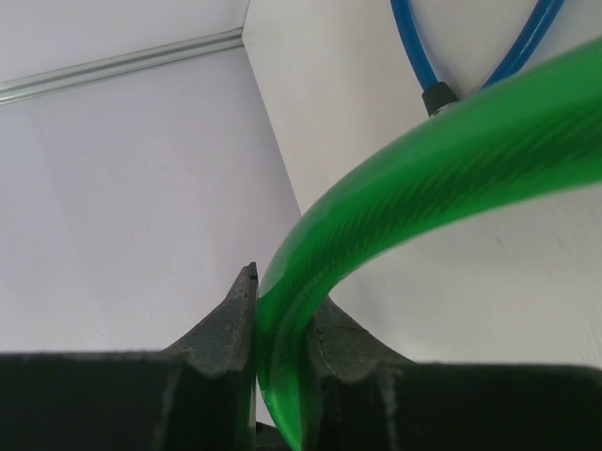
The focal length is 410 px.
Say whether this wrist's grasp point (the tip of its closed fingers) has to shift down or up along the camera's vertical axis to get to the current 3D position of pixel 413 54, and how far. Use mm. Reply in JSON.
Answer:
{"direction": "up", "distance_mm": 152}

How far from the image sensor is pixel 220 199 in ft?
2.787

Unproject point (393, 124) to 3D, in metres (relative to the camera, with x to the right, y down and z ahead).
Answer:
(0.091, -0.100, 0.406)

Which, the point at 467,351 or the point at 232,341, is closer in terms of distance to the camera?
the point at 232,341

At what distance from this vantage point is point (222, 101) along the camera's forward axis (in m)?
0.854

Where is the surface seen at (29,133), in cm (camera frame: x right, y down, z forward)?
(-52.5, -17.7, 75.6)

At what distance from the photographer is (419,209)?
0.075m

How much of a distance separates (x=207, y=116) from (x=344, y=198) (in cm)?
82.1

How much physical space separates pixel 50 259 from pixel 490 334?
766mm

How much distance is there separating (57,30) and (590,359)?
2.606 feet

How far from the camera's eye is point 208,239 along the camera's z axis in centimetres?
84.2

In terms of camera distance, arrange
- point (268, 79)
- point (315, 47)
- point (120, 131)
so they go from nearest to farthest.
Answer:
point (315, 47) < point (268, 79) < point (120, 131)

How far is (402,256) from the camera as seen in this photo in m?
0.479

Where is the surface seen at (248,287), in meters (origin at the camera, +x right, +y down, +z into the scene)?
(-0.015, 0.018, 0.115)

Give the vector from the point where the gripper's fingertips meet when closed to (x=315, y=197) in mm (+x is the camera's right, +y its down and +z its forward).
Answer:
(32, -65, 560)

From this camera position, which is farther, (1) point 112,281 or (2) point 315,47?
(1) point 112,281

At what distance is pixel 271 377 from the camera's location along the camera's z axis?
113mm

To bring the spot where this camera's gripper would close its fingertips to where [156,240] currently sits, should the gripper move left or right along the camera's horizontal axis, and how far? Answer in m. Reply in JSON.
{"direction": "left", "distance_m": 0.287}

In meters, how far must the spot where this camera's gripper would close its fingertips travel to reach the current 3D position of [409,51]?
0.254

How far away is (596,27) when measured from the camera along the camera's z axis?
0.207m

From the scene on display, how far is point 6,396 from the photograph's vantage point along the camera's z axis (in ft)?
0.101

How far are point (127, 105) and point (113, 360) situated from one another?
879 millimetres

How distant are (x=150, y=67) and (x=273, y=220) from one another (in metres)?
0.402

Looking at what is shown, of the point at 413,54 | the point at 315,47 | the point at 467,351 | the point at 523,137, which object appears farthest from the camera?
the point at 315,47

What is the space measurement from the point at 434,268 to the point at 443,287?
0.021 meters

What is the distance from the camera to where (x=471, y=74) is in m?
0.292
